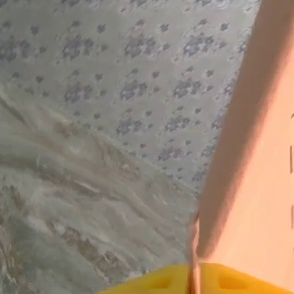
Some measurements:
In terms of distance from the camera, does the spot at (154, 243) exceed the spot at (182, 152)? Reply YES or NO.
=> NO
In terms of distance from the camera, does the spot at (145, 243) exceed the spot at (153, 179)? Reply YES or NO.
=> NO
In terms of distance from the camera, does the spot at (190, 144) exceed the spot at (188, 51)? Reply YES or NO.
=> YES
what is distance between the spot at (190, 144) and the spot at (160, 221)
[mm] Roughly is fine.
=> around 161mm
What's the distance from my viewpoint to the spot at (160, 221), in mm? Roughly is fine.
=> around 703mm
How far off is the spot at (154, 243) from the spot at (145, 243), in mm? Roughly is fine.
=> around 25mm
